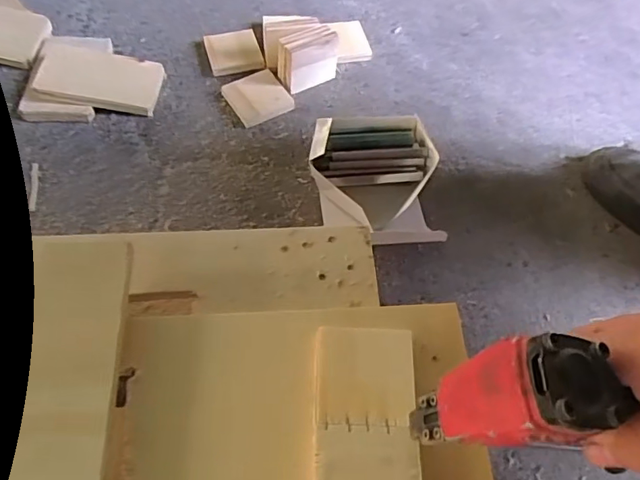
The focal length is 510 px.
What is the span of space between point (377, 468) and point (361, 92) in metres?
0.529

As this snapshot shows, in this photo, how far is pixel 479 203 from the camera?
2.106 ft

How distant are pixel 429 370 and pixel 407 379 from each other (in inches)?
1.12

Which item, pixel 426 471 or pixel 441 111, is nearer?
pixel 426 471

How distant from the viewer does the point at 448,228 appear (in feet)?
2.039

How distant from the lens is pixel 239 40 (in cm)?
73.7

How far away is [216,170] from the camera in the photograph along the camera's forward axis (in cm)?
64.3

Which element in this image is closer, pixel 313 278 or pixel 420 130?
pixel 313 278

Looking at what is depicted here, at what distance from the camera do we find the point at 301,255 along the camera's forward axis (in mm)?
468

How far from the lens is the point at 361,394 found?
14.64 inches

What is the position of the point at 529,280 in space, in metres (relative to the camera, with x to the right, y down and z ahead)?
(0.242, 0.046, 0.593)

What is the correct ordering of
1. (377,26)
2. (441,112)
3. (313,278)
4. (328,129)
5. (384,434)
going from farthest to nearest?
(377,26) > (441,112) > (328,129) > (313,278) > (384,434)

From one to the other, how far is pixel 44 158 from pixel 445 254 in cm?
50.8

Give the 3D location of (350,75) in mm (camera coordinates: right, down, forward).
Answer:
(44, -237, 742)

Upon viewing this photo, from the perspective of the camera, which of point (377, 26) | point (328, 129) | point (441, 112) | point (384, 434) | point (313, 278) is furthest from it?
point (377, 26)

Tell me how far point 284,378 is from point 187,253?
0.484 feet

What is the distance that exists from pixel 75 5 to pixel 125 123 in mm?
265

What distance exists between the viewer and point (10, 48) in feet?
2.286

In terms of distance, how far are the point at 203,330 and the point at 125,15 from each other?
0.591 m

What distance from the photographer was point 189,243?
0.466 metres

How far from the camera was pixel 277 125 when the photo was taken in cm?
68.6

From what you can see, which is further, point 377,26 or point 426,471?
point 377,26

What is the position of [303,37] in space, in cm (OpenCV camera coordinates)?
(-2.1, -26.3, 66.5)
